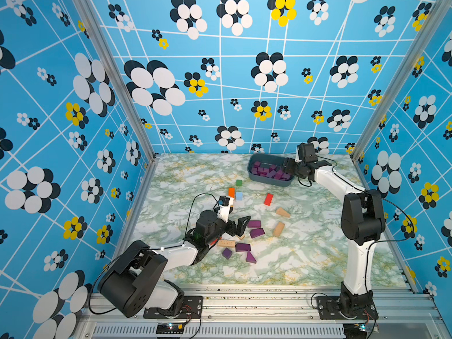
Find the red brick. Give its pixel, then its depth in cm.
(269, 197), 105.8 cm
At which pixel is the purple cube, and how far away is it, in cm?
(227, 253), 86.3 cm
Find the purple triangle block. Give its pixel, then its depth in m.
(250, 258), 0.845 m
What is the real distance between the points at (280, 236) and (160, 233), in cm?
52.5
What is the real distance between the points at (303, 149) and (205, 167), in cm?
56.9
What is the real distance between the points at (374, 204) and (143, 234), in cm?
88.2
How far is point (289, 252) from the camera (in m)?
0.883
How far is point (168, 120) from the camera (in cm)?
108.9
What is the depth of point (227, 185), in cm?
110.4
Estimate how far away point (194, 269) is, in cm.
84.2
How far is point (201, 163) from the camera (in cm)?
119.3
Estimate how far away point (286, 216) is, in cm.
98.1
